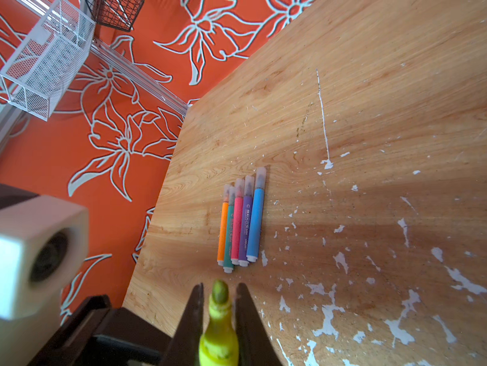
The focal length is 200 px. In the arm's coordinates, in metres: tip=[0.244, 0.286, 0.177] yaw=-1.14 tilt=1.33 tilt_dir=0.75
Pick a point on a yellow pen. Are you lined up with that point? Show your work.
Yellow pen: at (219, 342)
Going straight down, the gripper lands at: (367, 324)
Gap right in the picture ~ 0.022 m, ignoring height (the point only appears left of the landing spot because of the viewpoint)
Gap up in the picture ~ -0.019 m
Picture right, in the arm's axes = (cos(yaw), sin(yaw)) = (cos(-1.14), sin(-1.14)) = (0.418, -0.909)
Picture up, in the arm's axes = (-sin(yaw), cos(yaw)) = (0.909, 0.418)
Move = gap right * picture right + gap up * picture up = 0.022 * (0.418, -0.909) + (-0.019) * (0.909, 0.418) = (-0.008, -0.028) m
Goal = tip + move = (0.244, 0.286) + (-0.008, -0.028) = (0.236, 0.258) m
Distance to move = sqrt((-0.008)**2 + (-0.028)**2) = 0.029 m
Lined up (within 0.02 m)? 0.029 >= 0.02, so no
